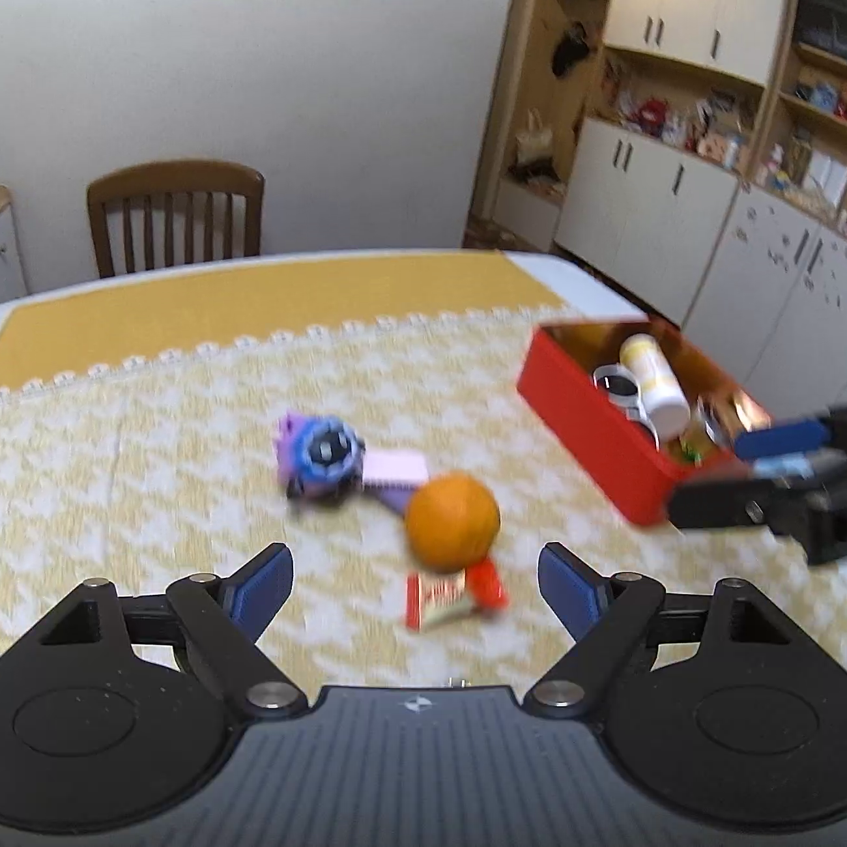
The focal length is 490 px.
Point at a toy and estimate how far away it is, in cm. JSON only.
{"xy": [318, 451], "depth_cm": 27.5}
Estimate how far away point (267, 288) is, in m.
0.497
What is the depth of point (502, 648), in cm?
24.3
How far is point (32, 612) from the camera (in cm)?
19.9
